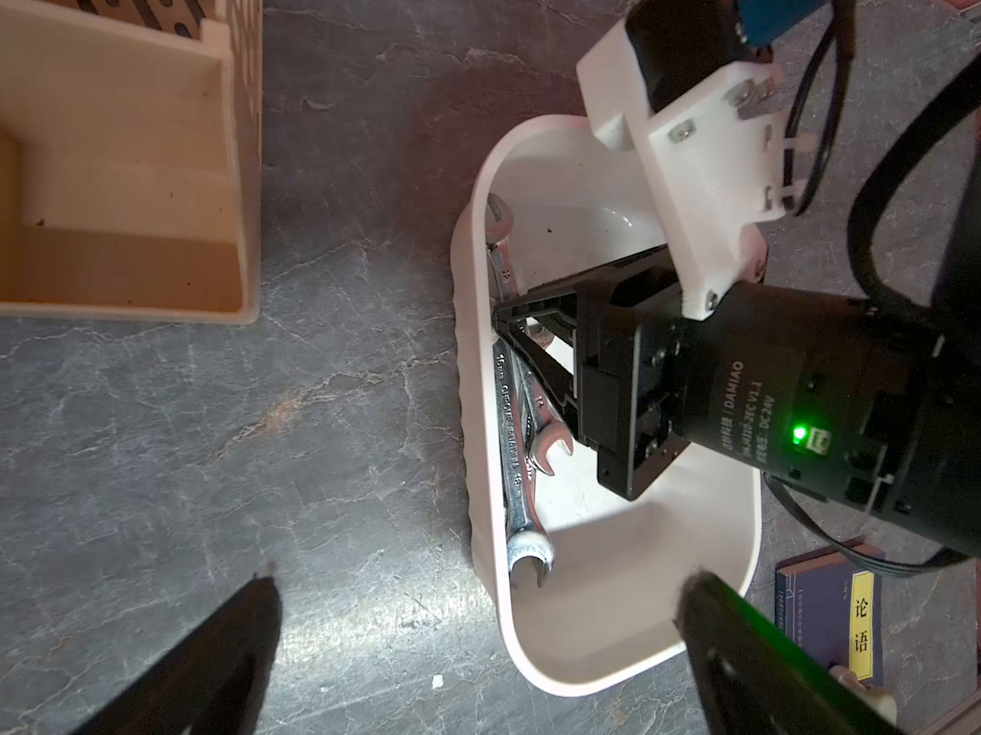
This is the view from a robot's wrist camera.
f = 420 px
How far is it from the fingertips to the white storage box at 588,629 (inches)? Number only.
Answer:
6.4
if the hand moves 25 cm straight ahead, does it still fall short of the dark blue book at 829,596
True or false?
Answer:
false
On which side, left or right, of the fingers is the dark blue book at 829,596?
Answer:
right
